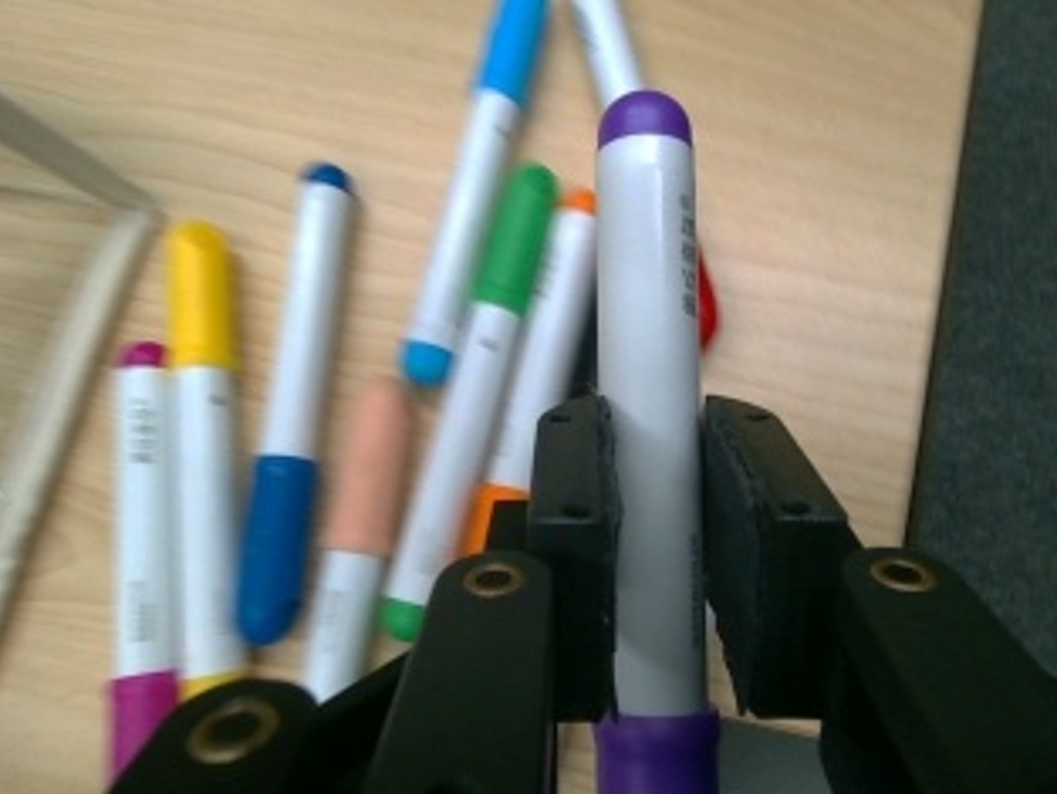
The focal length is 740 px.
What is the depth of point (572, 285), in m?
0.202
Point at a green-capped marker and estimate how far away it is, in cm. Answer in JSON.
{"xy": [504, 285], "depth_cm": 19.9}
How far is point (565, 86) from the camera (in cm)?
23.5
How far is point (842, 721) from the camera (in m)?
0.073
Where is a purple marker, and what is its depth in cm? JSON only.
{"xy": [653, 741], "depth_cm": 9.3}
